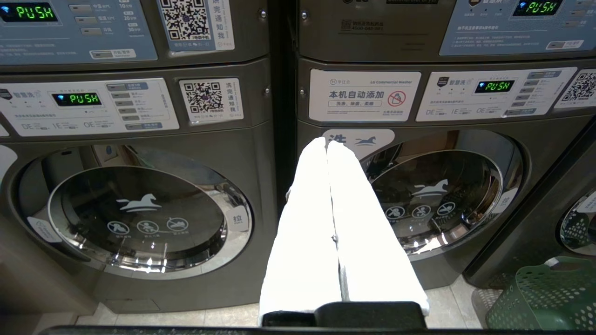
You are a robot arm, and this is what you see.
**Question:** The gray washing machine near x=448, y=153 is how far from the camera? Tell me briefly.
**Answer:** Looks like 700 mm.

